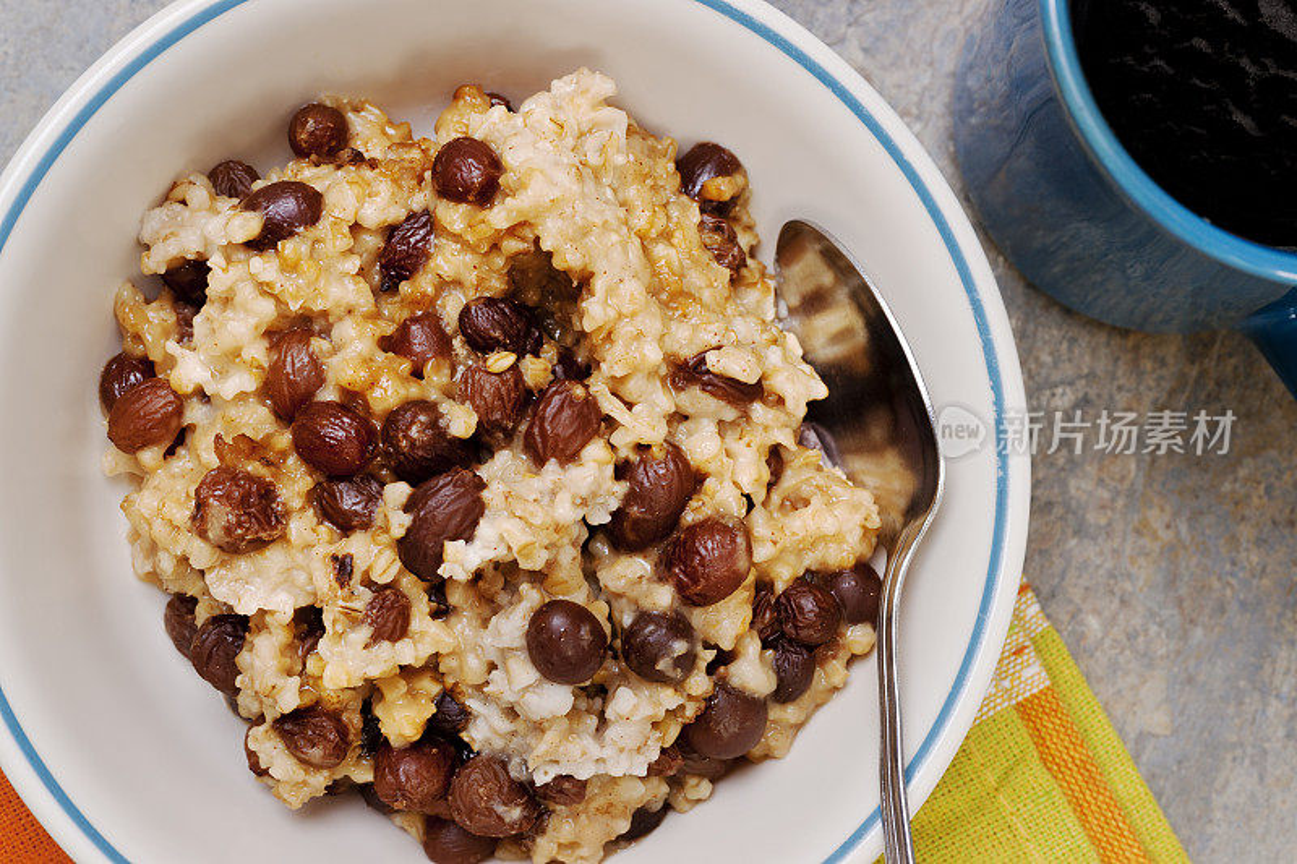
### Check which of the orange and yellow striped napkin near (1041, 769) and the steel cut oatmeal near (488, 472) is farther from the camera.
The orange and yellow striped napkin is further away.

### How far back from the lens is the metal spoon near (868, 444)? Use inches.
Roughly 12.0 in.

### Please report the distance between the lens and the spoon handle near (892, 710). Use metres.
It's about 0.286 m away.

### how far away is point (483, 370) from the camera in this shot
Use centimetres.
Maybe 27.8 cm.

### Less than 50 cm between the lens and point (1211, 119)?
yep

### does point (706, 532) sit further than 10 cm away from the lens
yep

